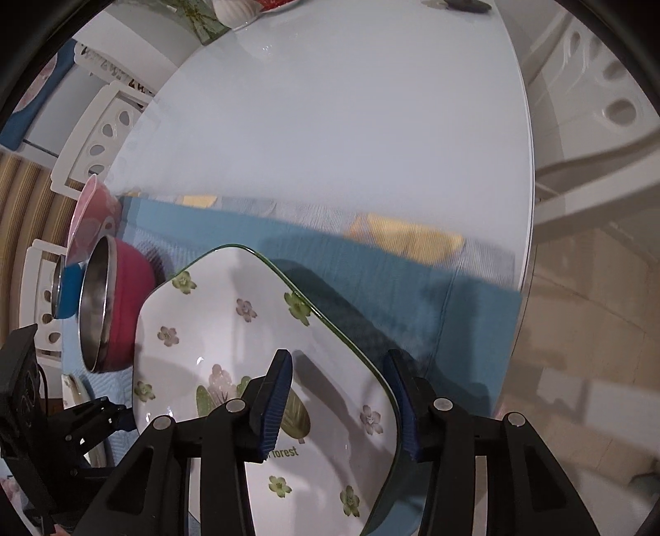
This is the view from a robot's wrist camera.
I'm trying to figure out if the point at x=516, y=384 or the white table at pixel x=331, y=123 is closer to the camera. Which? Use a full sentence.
Of the point at x=516, y=384 and the white table at pixel x=331, y=123, the shallower in depth is the white table at pixel x=331, y=123.
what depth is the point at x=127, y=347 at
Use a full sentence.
The point at x=127, y=347 appears at a camera distance of 140 mm.
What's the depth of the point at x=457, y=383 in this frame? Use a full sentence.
The estimated depth of the point at x=457, y=383 from the camera is 96 mm.
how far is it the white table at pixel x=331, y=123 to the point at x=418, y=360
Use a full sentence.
Taking depth into account, the white table at pixel x=331, y=123 and the point at x=418, y=360 are 159 mm apart.
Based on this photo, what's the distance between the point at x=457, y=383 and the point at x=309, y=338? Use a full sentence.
The point at x=309, y=338 lies at a distance from the point at x=457, y=383 of about 70 mm.
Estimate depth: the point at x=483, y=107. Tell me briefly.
The depth at the point at x=483, y=107 is 116 mm.
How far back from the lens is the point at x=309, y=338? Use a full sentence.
The distance between the lens and the point at x=309, y=338 is 108 mm.
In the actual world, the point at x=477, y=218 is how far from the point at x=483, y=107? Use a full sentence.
From the point at x=477, y=218 to the point at x=483, y=107 it is 89 mm.
